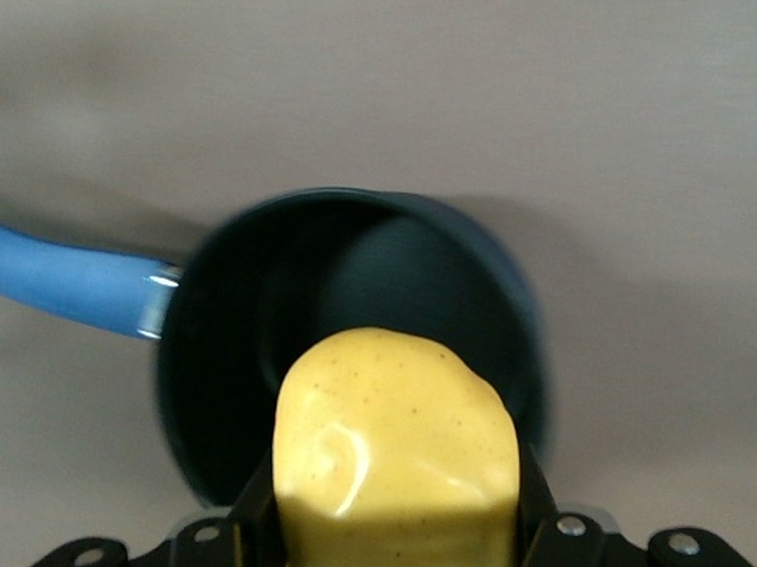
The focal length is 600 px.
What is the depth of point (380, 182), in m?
0.311
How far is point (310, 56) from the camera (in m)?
0.309
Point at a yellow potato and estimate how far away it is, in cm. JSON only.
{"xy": [395, 445], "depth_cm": 12.8}
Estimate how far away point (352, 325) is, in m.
0.317
